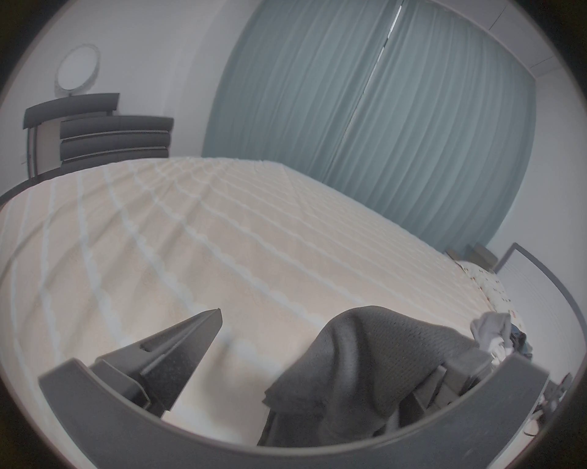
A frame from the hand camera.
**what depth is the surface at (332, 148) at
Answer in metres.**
1.223 metres

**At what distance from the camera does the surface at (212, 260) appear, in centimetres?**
19.1 centimetres

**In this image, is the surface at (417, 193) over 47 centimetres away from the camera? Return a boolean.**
True

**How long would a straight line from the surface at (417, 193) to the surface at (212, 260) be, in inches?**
57.9 inches

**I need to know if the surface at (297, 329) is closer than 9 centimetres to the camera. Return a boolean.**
False

